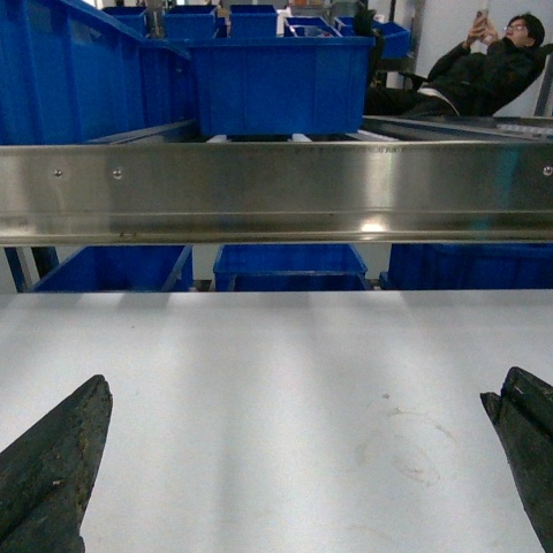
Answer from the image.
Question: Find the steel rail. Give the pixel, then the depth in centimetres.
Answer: (256, 190), 45.0 cm

